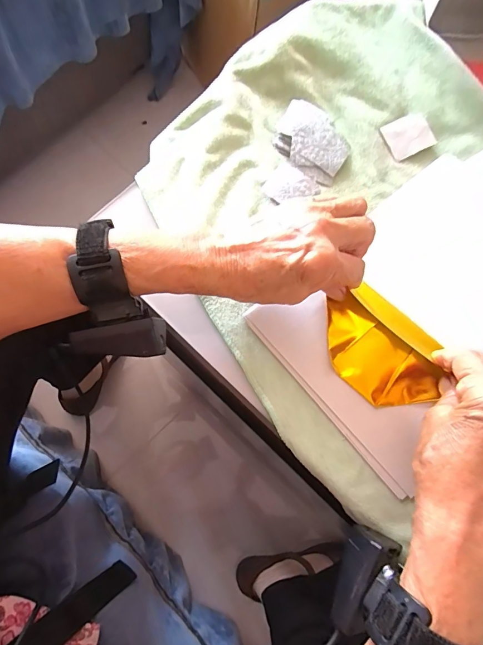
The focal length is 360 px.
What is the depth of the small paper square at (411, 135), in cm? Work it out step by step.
Edge pixels: (387, 146), (429, 125)
Actual size: about 4.5 cm
Size in the image = sqrt((429 - 387)^2 + (146 - 125)^2) = 47 px
Depth = focal length * actual size / size in the image = 360 * 4.5 / 47 = 34.5 cm
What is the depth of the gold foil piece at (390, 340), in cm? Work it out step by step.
Edge pixels: (327, 301), (439, 397)
Actual size: about 12.2 cm
Size in the image = sqrt((439 - 327)^2 + (397 - 301)^2) = 148 px
Depth = focal length * actual size / size in the image = 360 * 12.2 / 148 = 29.7 cm
